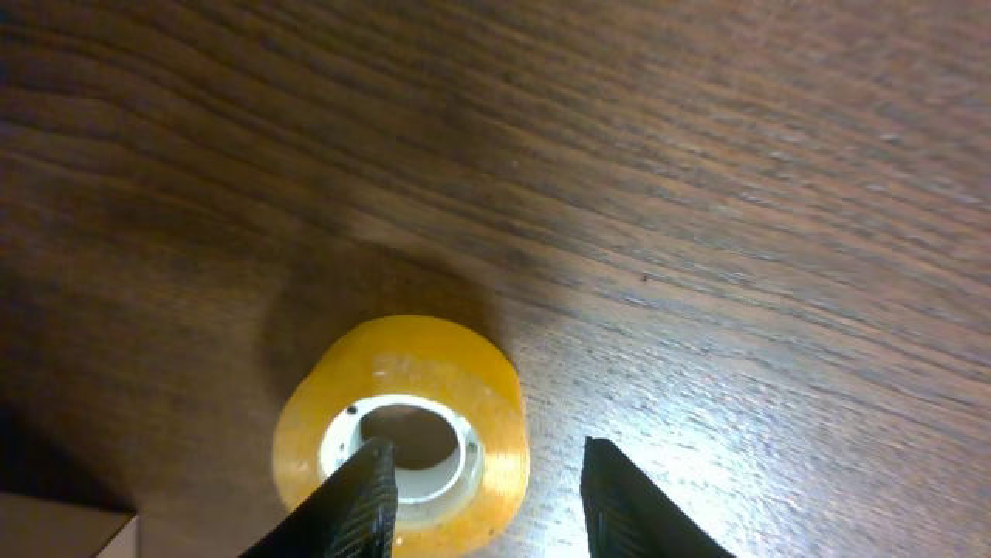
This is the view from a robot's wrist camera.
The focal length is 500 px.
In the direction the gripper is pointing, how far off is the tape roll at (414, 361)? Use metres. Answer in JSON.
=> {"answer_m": 0.013}
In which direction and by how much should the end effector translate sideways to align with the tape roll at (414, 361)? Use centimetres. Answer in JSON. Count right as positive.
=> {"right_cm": -1.5}
